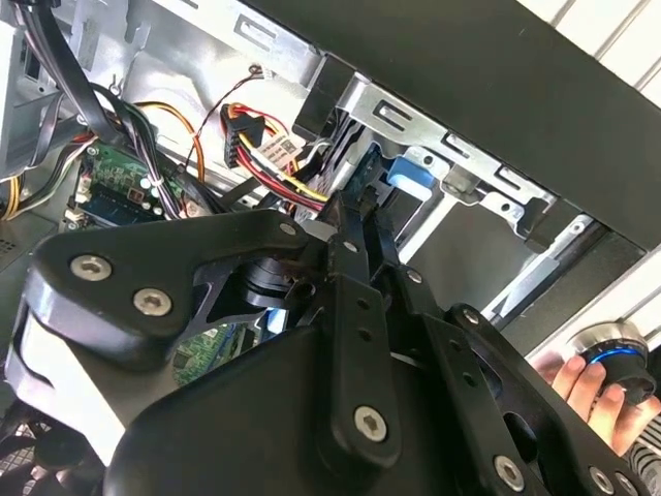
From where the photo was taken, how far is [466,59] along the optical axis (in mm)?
114

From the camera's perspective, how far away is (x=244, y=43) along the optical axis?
0.118 metres

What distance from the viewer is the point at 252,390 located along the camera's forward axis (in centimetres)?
6.7

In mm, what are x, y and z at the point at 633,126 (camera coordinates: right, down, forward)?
(92, -36, 122)

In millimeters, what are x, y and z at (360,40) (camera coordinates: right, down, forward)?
(9, -57, 113)

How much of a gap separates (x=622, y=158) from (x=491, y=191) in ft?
0.134

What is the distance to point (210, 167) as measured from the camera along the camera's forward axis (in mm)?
319

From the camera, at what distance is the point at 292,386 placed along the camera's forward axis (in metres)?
0.071

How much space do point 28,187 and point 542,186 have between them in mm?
359

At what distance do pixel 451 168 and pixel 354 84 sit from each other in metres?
0.053

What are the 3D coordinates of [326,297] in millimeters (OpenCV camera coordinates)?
(0, 12, 94)

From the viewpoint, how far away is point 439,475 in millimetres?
67

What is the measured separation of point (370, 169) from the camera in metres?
0.160

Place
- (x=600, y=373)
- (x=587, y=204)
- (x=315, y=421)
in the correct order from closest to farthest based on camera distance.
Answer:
(x=315, y=421), (x=587, y=204), (x=600, y=373)

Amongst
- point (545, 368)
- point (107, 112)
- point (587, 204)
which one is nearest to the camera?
point (587, 204)

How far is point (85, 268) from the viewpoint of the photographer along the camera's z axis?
69 millimetres

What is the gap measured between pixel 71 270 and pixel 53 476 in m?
0.353

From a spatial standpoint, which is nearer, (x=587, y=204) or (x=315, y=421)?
(x=315, y=421)

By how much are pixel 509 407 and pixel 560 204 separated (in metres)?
0.078

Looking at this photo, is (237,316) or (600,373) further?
(600,373)

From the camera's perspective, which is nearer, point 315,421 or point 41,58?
point 315,421

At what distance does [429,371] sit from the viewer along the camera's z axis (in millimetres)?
89

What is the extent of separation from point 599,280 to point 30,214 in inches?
15.53
